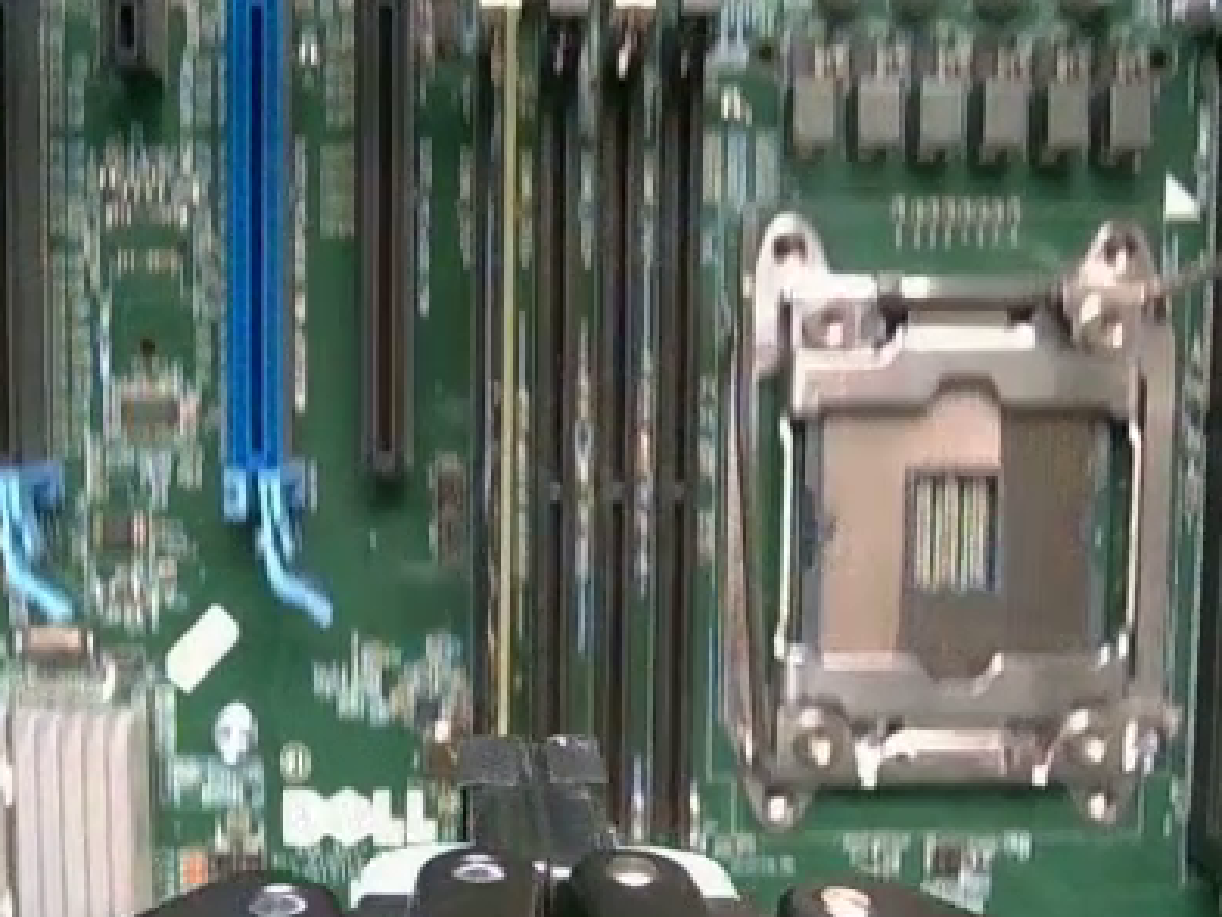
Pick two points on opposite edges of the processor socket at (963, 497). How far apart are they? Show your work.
True span ~ 8.6 cm
Edge pixels: (963, 278), (963, 784)
Span in pixels = 784 - 278 = 506 px
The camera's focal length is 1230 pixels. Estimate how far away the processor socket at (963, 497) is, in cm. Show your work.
Depth = focal length * true span / span in pixels = 1230 * 8.6 / 506 = 20.9 cm
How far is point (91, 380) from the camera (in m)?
0.208
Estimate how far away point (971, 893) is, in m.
0.214
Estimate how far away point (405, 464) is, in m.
0.203
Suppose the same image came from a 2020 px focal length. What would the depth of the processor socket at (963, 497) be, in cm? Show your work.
Depth = focal length * true span / span in pixels = 2020 * 8.6 / 506 = 34.3 cm
